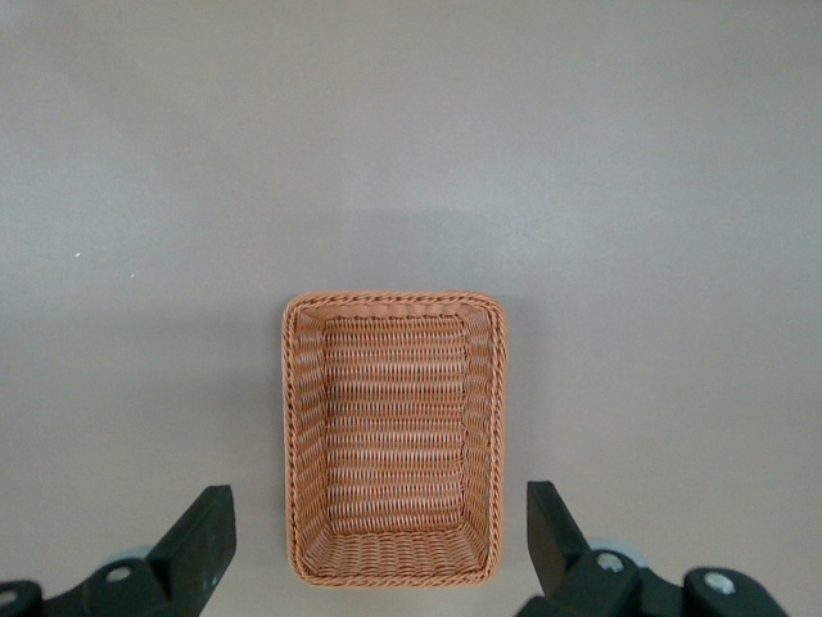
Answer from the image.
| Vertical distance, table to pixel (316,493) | 22 mm |
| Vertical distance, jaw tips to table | 434 mm |
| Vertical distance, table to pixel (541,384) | 0 mm |
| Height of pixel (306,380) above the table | 32 mm |
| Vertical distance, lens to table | 591 mm |
